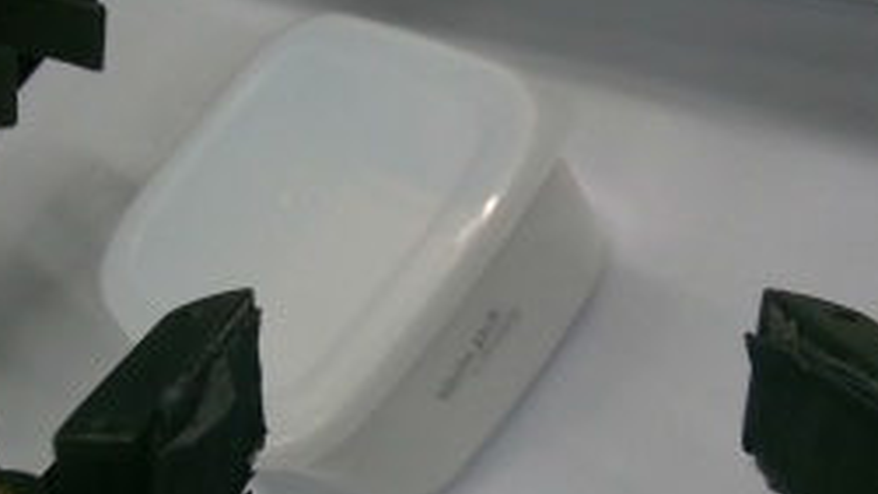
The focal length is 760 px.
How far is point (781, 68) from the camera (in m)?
0.22
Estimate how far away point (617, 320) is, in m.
0.21
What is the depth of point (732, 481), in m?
0.18
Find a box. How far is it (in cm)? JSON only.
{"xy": [355, 236], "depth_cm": 18.3}
